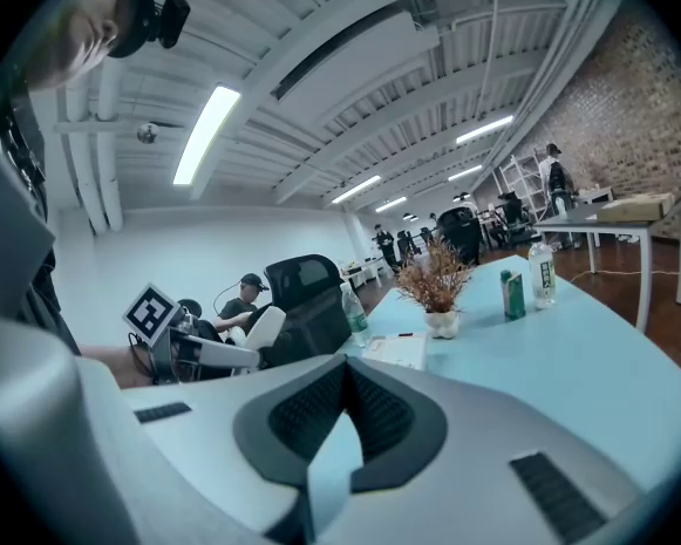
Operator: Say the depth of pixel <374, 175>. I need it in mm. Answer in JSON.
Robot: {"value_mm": 3364}
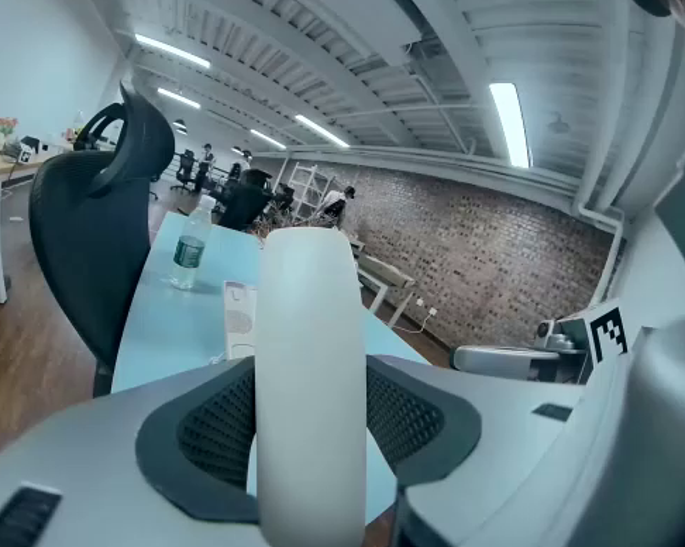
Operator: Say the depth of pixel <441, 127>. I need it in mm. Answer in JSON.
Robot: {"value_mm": 2809}
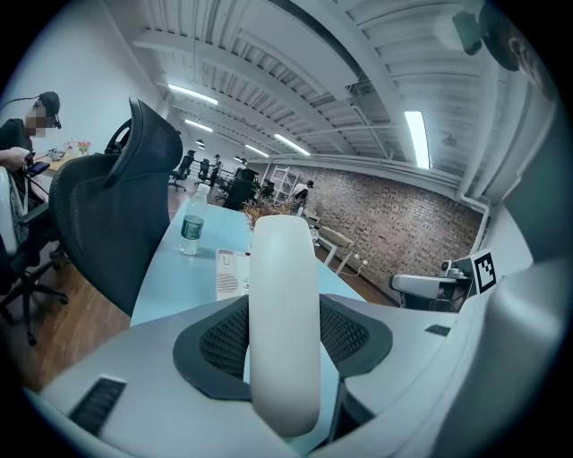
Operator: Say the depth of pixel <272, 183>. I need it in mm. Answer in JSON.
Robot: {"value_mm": 3987}
